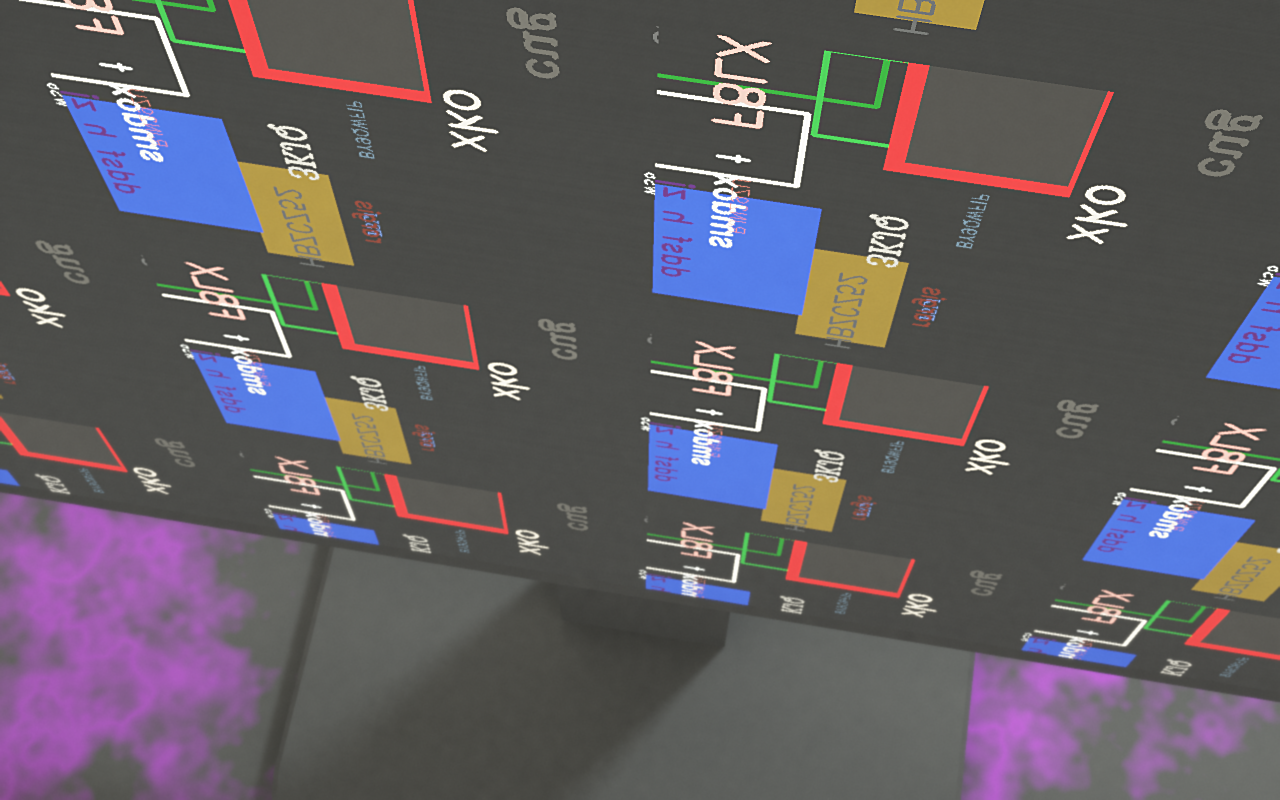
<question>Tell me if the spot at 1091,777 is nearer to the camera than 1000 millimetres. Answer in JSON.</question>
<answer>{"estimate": true}</answer>
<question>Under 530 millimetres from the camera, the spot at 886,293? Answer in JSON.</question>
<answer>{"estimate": true}</answer>
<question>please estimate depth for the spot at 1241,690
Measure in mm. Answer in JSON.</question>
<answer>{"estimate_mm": 540}</answer>
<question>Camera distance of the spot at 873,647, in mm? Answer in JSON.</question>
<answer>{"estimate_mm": 621}</answer>
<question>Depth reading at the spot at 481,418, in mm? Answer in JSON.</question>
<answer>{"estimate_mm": 448}</answer>
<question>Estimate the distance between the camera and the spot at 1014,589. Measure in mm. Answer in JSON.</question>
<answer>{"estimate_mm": 494}</answer>
